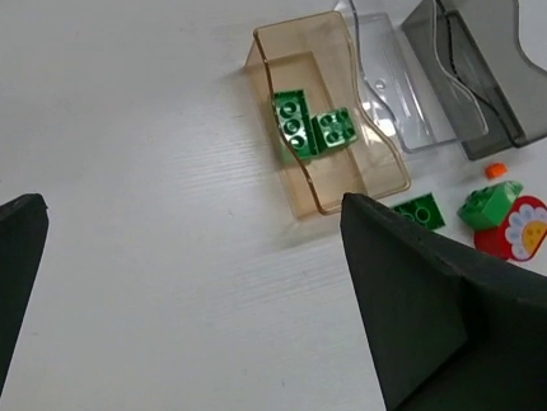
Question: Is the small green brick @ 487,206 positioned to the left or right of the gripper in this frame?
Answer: right

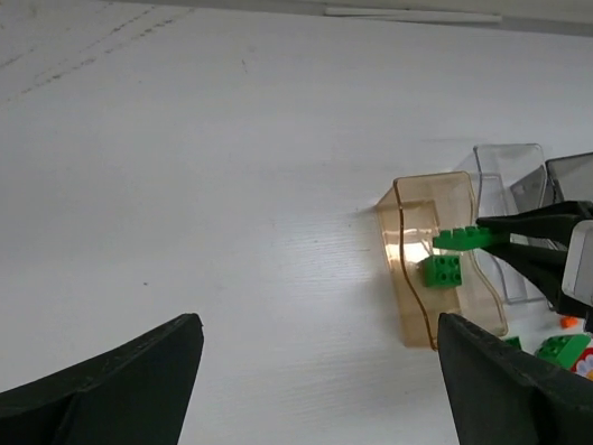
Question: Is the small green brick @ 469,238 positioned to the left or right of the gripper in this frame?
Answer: right

